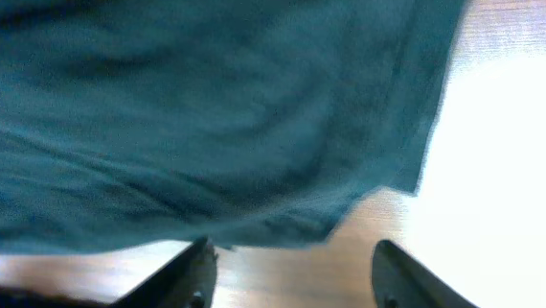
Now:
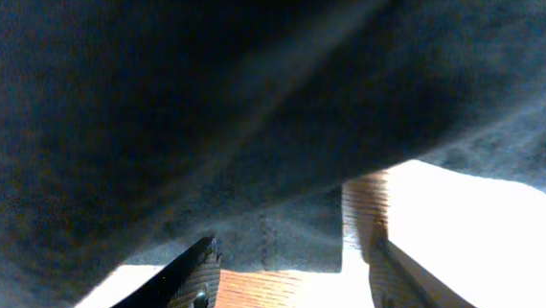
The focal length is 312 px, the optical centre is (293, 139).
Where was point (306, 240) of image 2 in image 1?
[251, 59]
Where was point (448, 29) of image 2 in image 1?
out of view
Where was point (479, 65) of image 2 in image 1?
out of view
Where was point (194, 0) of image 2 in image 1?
out of view
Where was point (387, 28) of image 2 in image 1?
out of view
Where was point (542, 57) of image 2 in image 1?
out of view
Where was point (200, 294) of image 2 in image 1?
on the gripper
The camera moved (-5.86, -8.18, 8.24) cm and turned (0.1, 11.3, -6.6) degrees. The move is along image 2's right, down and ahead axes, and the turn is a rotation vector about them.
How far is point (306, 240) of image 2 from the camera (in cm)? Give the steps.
Match in image 1: (251, 59)
Lens distortion: small
Without the rotation = (251, 59) rotated by (-0.1, -11.3, 6.6) degrees = (196, 48)
Disparity in y = 48 - 240 = -192 px
Pixels from centre = 48 - 139 = -91 px
Depth = (focal length × move down - pixels from centre × move ahead) / disparity = (312 × (-8.18) - (-91) × 8.24) / (-192) = (-2552.16 - (-749.84)) / (-192) = -1802.32 / (-192) = 9.4 cm
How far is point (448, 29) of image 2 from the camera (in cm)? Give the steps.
Match in image 1: out of view, so can't triangulate
Depth by eye ≈ 6.2 cm
